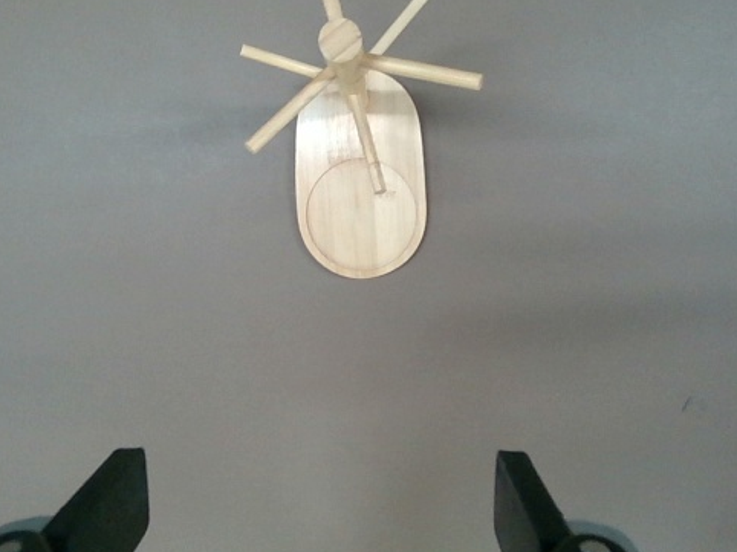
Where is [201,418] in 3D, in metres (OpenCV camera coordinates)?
(-0.193, 0.163, 0.680)

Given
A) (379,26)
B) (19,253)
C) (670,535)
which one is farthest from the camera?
(670,535)

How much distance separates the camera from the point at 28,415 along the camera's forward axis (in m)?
0.680

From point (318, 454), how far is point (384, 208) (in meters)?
0.293

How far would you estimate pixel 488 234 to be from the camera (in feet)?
2.113

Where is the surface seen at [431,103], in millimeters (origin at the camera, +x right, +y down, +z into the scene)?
(67, -183, 622)

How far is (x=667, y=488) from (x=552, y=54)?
507mm

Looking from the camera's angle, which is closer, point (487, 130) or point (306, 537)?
point (487, 130)

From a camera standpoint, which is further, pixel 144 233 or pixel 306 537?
pixel 306 537

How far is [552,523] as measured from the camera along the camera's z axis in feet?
0.389

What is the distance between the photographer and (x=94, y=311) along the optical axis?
659mm

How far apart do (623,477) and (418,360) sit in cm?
27.6

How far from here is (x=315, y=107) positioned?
61.3 centimetres

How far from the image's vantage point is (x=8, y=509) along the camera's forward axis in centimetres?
70.0

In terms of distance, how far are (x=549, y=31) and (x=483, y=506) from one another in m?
0.533

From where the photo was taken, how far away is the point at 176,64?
61.5 cm

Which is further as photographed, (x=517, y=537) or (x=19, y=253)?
(x=19, y=253)

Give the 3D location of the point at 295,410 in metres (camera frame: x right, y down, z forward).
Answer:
(-0.083, 0.153, 0.678)

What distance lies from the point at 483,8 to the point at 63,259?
1.731 ft

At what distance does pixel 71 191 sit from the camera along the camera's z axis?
2.090 ft

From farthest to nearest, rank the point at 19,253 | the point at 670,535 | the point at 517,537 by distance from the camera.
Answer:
1. the point at 670,535
2. the point at 19,253
3. the point at 517,537

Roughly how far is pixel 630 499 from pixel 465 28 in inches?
22.09

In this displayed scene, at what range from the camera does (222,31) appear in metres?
0.609
